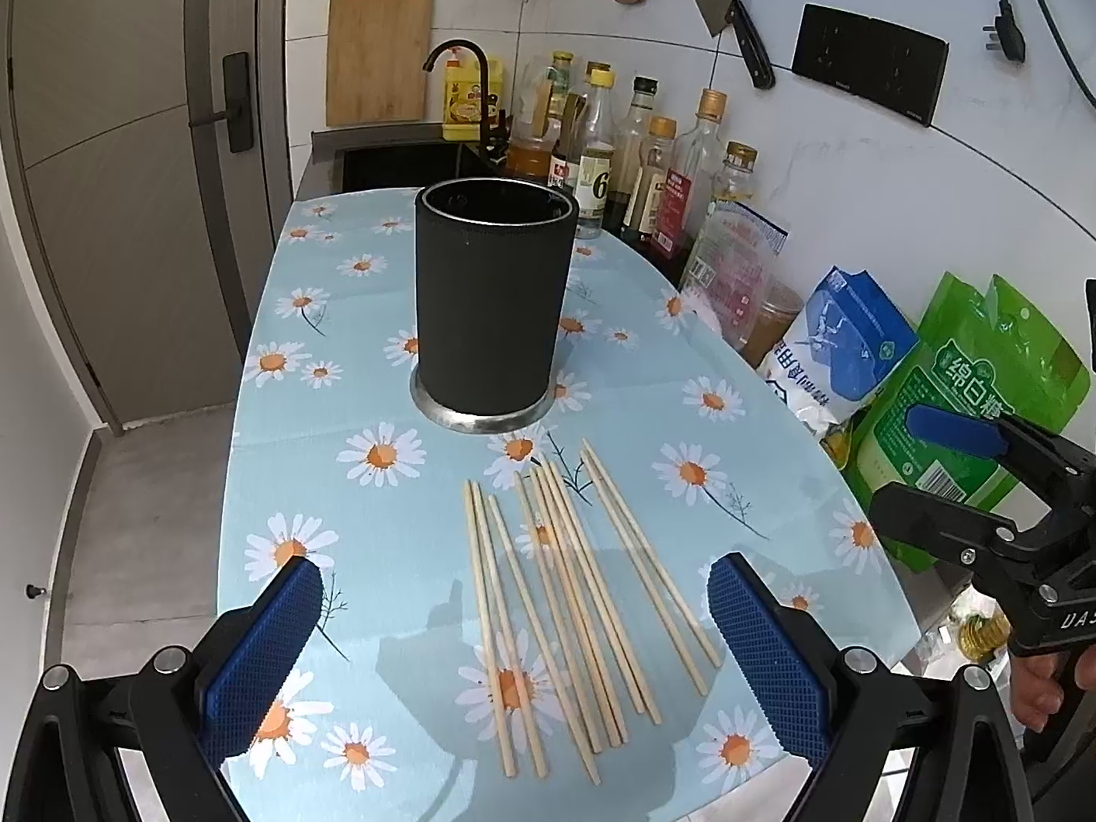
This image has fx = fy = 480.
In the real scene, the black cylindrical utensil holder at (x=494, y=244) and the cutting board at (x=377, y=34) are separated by 1.070 m, point to point.
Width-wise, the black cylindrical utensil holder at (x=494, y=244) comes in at 0.099 m.
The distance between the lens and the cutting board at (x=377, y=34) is 0.832 m.
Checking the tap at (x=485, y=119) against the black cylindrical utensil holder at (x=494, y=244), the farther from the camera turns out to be the tap.
